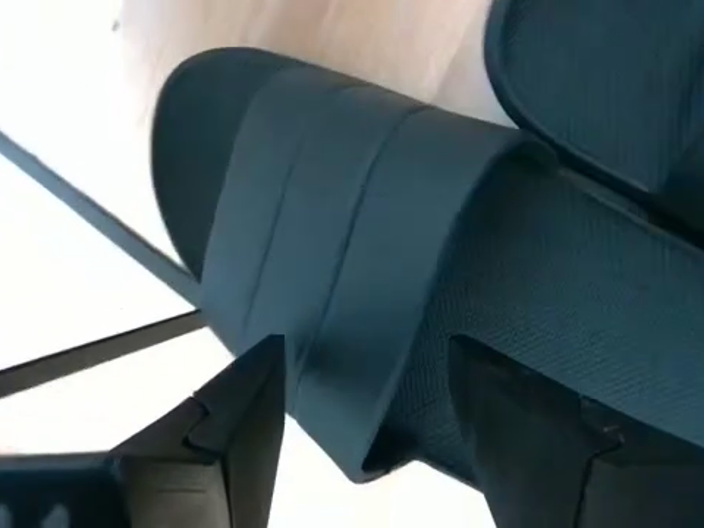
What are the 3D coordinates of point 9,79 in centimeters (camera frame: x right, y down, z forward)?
(-17.4, -9.3, 22.9)

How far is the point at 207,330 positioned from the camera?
0.203 meters

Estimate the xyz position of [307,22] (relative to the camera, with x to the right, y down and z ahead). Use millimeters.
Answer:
(-15, -81, 159)

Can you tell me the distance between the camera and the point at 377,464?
0.403 feet

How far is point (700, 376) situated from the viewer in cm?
10.7

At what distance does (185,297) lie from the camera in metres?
0.204

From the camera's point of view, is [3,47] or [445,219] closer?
[445,219]

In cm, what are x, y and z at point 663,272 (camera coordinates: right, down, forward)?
(6.8, 0.2, 10.7)

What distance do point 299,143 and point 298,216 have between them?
0.017 m

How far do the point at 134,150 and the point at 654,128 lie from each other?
188 mm

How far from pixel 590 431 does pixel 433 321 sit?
64 mm

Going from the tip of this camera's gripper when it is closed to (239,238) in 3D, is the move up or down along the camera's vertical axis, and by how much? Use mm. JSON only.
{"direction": "up", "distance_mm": 27}

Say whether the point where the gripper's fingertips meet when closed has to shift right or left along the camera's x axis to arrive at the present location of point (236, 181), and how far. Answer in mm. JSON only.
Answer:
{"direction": "left", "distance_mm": 34}

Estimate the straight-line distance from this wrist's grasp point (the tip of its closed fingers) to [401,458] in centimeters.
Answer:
4.1

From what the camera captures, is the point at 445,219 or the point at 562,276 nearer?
the point at 445,219

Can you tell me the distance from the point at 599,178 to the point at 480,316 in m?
0.042

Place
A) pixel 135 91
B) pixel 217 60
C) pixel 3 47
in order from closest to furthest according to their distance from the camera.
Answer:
1. pixel 217 60
2. pixel 135 91
3. pixel 3 47

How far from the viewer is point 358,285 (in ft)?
0.340

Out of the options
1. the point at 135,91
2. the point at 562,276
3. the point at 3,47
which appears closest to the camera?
the point at 562,276

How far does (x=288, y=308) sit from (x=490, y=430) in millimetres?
54

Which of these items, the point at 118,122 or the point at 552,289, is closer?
the point at 552,289

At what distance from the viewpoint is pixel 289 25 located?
0.162 metres

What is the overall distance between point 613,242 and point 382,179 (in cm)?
5.5

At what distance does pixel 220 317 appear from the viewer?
13.3cm

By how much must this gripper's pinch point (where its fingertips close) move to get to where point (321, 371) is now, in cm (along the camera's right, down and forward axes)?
(-1.1, 0.6, 0.3)

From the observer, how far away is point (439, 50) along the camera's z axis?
14.3cm

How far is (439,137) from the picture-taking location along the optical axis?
9.7 centimetres
